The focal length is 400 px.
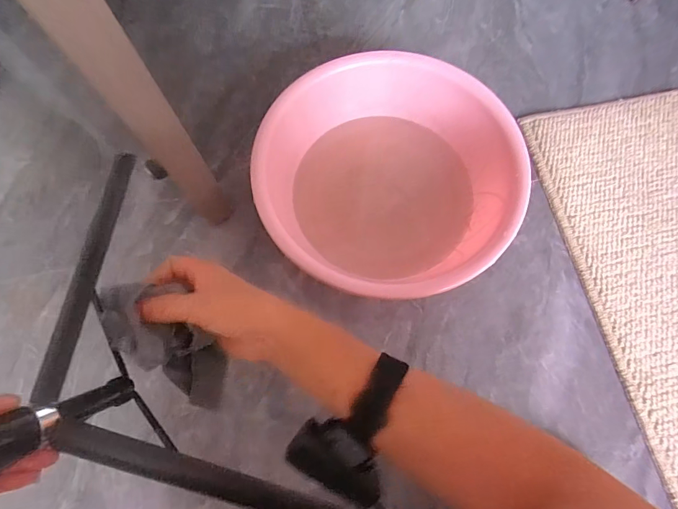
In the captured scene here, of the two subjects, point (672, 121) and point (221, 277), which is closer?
point (221, 277)

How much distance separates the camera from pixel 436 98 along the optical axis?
2.079ft

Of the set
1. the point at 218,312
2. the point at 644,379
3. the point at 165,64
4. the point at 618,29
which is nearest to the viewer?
the point at 218,312

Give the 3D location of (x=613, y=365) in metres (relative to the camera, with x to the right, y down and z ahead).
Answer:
(0.392, 0.158, 0.581)

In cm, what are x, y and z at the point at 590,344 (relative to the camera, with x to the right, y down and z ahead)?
(36.3, 13.0, 58.9)

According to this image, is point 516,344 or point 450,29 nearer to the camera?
point 516,344

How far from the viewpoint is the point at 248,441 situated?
1.866 feet

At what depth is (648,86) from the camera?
74.4 cm

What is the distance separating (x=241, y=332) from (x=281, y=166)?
33.6 cm

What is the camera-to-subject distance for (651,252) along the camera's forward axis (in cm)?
63.2

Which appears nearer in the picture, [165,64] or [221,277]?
[221,277]

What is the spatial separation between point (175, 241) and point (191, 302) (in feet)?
1.144

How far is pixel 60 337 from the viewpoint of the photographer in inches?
11.63

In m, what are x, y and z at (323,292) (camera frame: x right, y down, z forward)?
(-0.024, 0.056, 0.603)

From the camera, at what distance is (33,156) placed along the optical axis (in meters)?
0.697

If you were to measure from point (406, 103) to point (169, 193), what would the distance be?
41.6 cm

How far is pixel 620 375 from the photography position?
1.885 feet

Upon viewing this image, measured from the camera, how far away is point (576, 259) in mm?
630

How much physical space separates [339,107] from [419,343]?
38.7cm

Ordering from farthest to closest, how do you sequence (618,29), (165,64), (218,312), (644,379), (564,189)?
(618,29) → (165,64) → (564,189) → (644,379) → (218,312)

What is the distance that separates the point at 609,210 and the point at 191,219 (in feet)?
2.216

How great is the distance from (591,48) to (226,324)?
2.850 feet

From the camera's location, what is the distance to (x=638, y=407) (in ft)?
1.825
